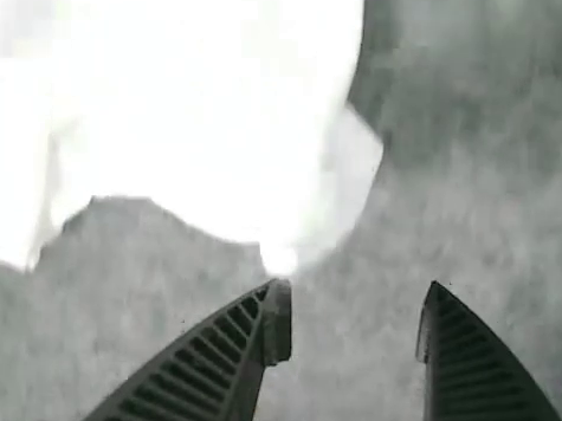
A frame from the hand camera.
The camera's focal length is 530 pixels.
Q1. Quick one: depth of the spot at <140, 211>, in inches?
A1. approx. 6.9 in

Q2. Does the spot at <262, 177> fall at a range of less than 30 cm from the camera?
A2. yes

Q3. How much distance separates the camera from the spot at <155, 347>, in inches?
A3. approx. 8.3 in

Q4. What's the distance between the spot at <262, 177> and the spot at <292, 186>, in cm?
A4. approx. 1.0 cm

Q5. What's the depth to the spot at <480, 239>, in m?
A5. approx. 0.163 m

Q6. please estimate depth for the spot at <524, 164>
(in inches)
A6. approx. 5.8 in

